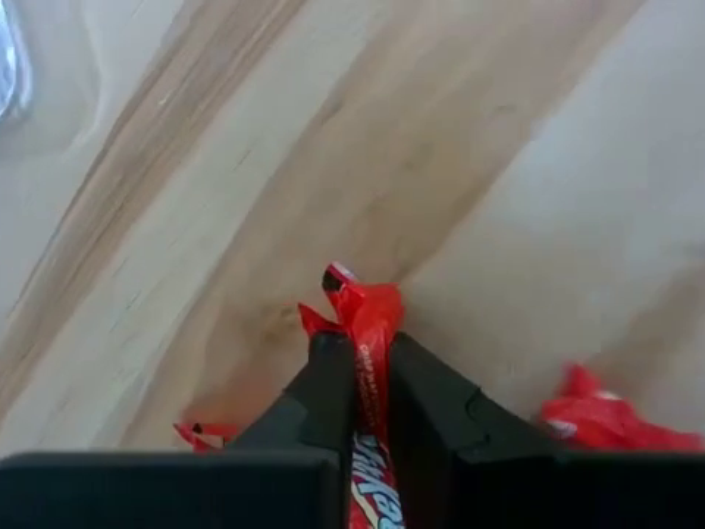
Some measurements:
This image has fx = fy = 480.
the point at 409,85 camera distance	11 cm.
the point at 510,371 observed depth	12 cm.
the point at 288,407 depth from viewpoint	7 cm.
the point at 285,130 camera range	12 cm.
